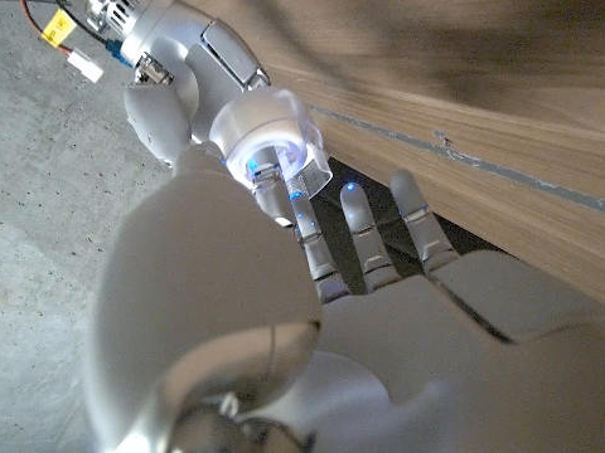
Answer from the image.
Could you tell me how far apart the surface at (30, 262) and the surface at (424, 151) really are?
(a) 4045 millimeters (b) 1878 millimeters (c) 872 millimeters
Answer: c
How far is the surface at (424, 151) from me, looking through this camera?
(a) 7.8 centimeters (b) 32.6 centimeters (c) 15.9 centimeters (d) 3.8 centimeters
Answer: b
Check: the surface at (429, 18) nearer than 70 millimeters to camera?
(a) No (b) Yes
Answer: a
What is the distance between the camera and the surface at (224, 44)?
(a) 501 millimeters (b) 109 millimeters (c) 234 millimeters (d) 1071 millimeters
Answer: c
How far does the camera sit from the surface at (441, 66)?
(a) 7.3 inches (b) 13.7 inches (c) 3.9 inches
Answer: a
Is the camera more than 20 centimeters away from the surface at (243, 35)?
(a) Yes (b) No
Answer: a
